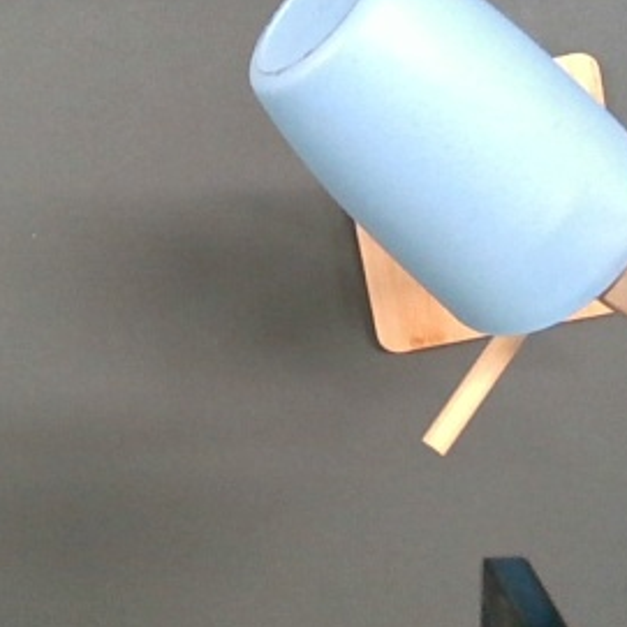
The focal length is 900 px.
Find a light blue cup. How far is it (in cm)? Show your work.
Pixel: (431, 119)
Opposite edges: (364, 228), (538, 48)
Size in the image = √((538 - 364)² + (228 - 48)²) = 250 px
Physical size ≈ 6.8 cm
Distance from the camera = focal length · physical size / size in the image = 900 · 6.8 / 250 = 24.5 cm
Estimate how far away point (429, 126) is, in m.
0.230
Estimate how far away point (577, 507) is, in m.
0.576
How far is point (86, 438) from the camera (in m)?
0.597
